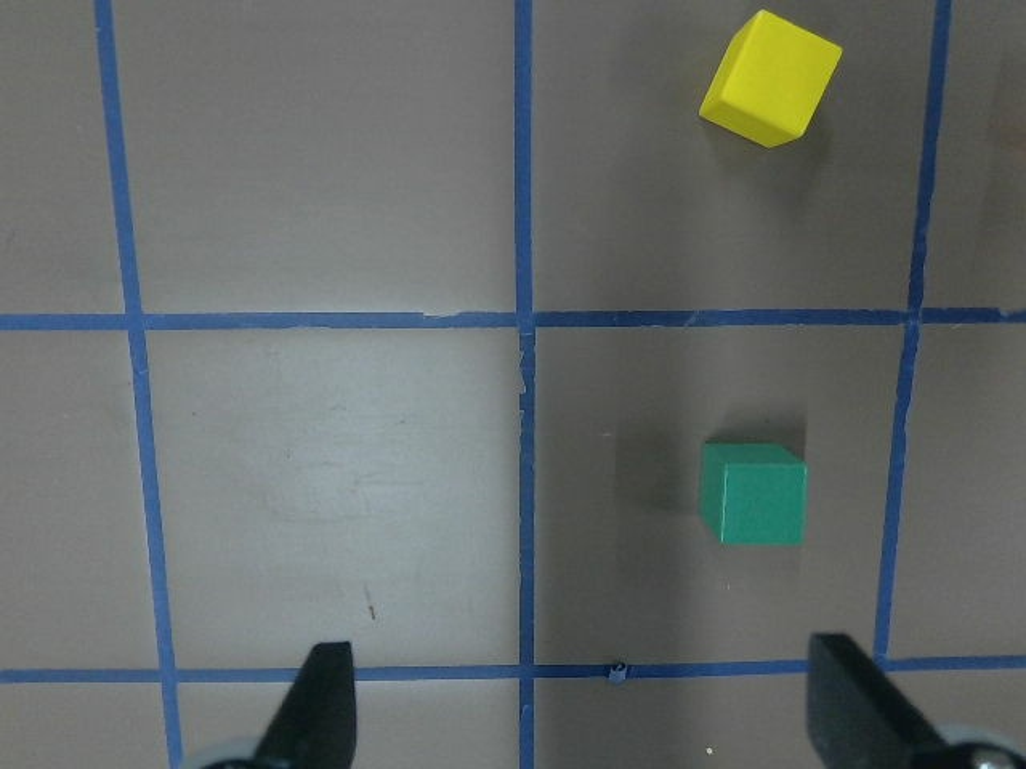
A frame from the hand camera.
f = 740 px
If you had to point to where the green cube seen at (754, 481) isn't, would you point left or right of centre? Left
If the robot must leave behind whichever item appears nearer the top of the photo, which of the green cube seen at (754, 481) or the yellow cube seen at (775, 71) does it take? The green cube
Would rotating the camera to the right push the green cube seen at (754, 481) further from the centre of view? No
